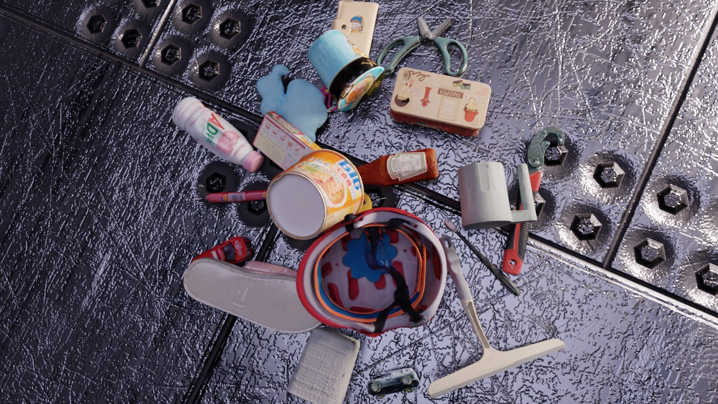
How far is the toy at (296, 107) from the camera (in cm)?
99.4
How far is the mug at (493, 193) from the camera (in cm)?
88.3
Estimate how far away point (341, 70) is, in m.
0.899
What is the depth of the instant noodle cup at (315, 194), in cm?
89.7
